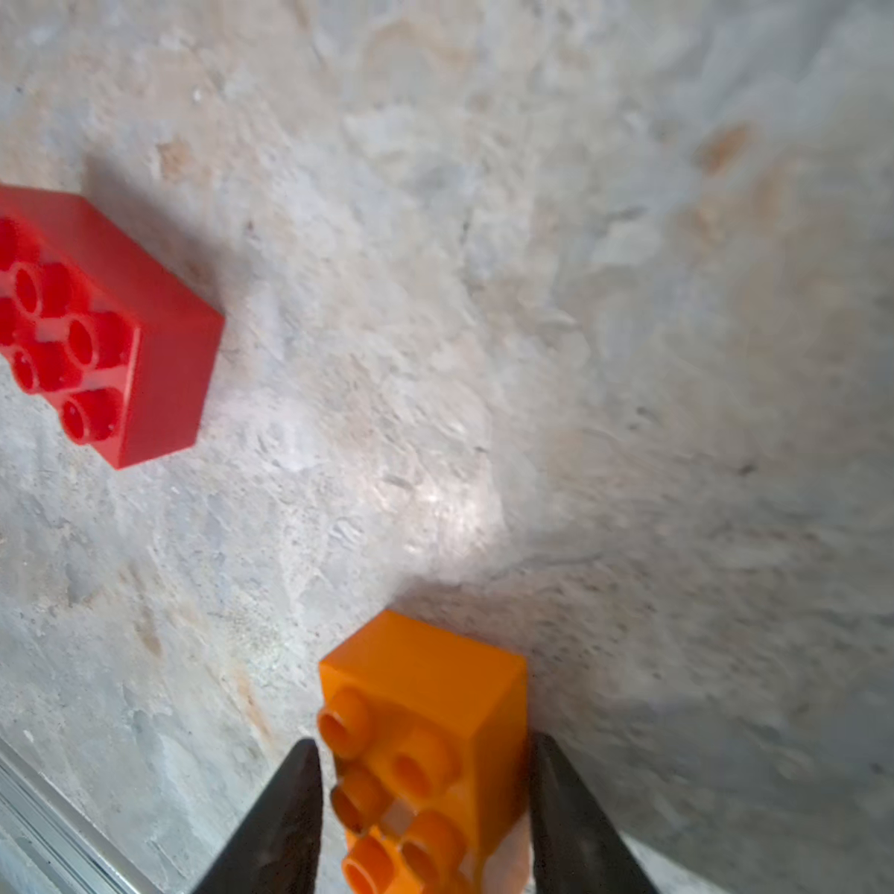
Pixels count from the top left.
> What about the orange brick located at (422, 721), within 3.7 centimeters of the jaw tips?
yes
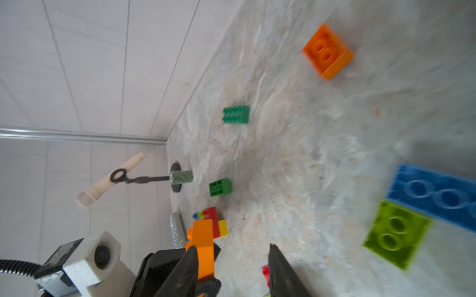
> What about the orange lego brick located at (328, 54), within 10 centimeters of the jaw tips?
no
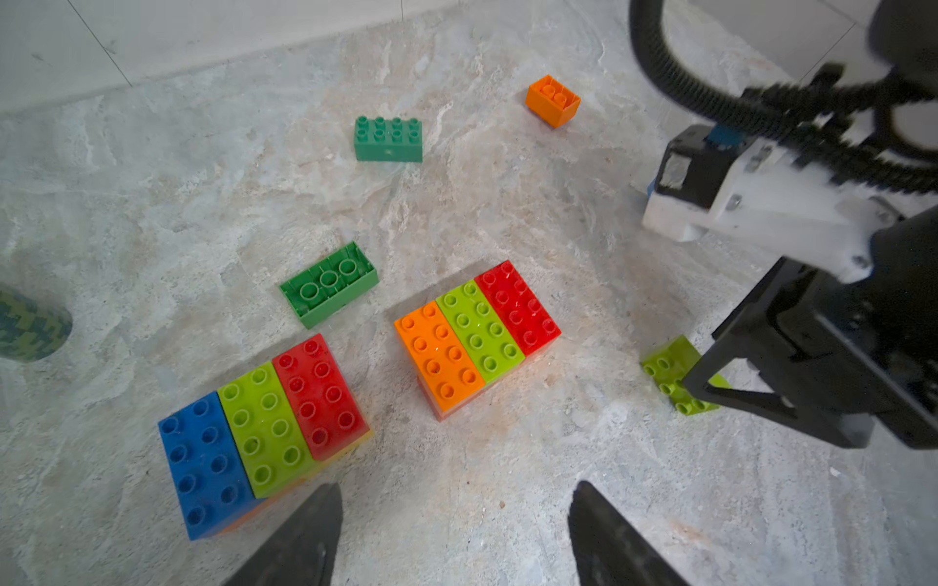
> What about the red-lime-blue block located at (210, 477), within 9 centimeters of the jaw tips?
no
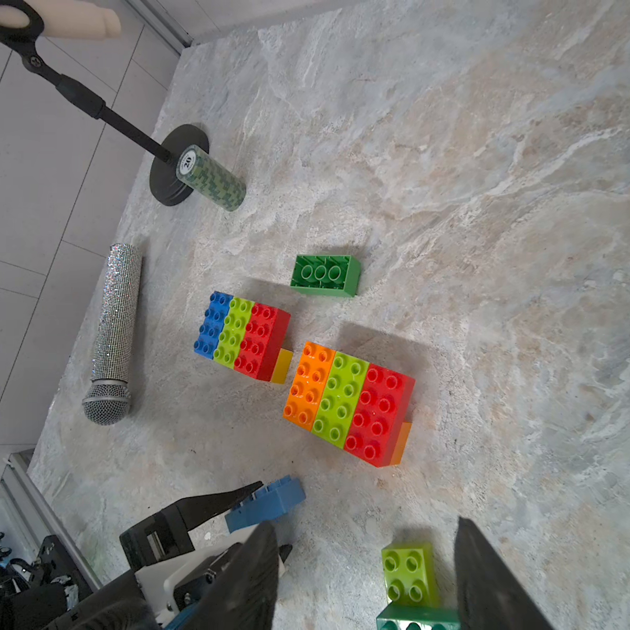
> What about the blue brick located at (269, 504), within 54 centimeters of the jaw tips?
yes
